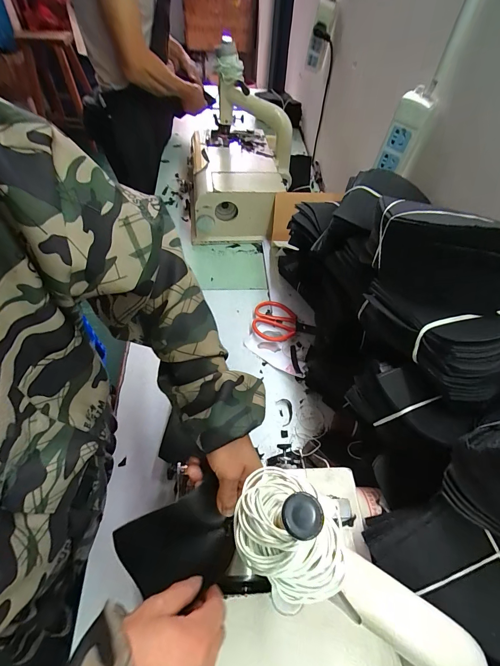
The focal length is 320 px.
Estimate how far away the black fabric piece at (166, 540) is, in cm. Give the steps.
Endpoints: (134, 582), (231, 518)
Real span ≈ 12.2 cm
Span in the image = √((231 − 134)² + (582 − 518)²) = 116 px
Distance from the camera = focal length × real span / span in the image = 320 × 12.2 / 116 = 33.7 cm
